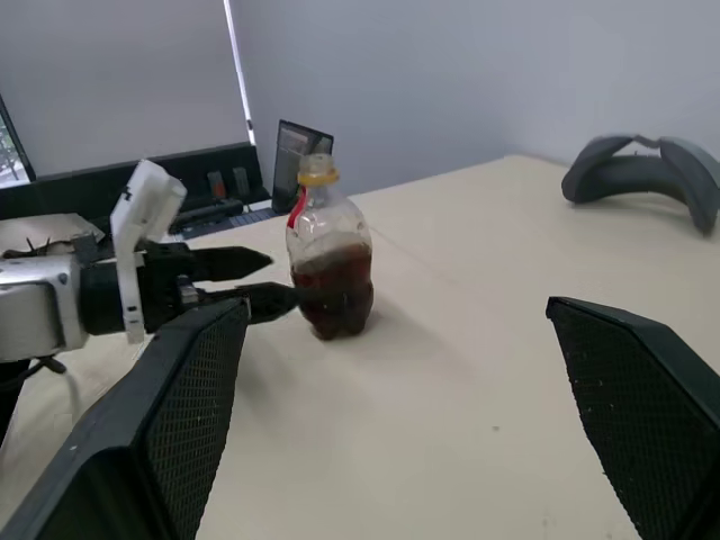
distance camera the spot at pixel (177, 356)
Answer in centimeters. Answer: 6.9cm
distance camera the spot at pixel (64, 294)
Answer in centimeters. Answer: 25.6cm
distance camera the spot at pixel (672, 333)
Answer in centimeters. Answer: 7.3cm
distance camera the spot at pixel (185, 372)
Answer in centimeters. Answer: 6.8cm
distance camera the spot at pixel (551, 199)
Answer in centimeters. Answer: 59.6cm
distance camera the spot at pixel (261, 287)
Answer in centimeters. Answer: 30.8cm
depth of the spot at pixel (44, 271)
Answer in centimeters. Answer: 25.4cm
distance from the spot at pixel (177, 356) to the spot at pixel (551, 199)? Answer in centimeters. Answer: 61.2cm
